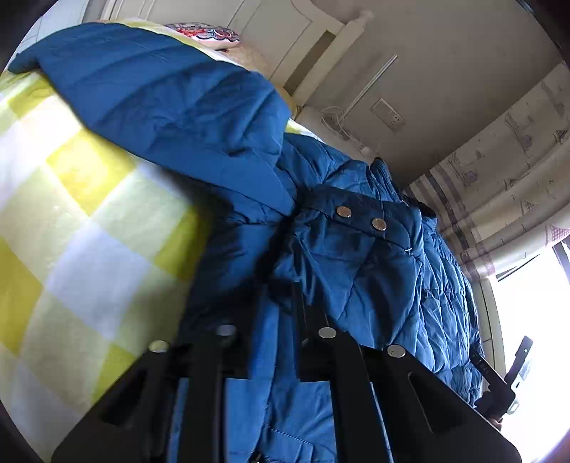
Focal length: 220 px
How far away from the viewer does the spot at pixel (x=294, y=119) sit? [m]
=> 0.741 m
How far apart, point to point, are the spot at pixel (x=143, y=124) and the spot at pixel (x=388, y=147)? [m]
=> 1.132 m
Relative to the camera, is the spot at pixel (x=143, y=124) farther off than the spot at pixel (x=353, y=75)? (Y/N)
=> N
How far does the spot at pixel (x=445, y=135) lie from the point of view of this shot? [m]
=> 0.827 m
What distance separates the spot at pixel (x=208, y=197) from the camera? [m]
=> 0.165 m
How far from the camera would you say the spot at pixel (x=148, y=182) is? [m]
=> 0.137 m
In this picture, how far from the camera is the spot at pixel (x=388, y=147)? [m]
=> 0.979 m
